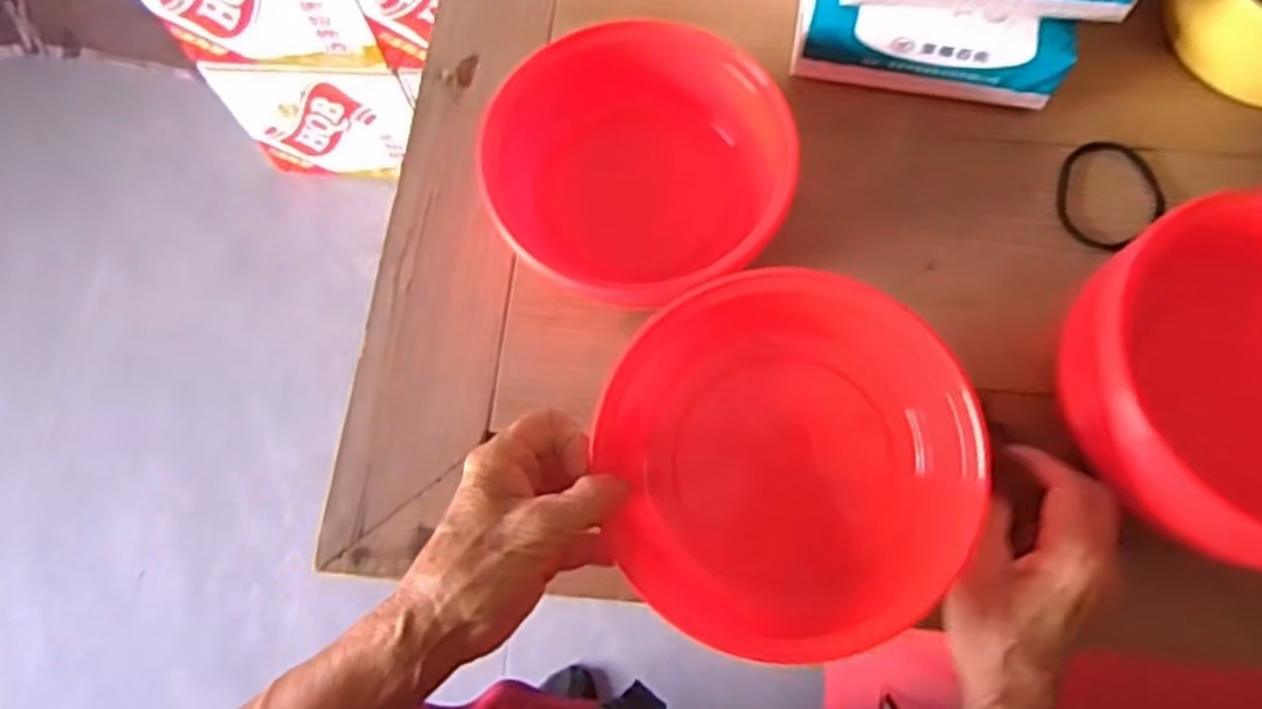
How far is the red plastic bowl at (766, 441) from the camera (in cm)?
41.4
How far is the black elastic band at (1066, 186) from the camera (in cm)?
51.8
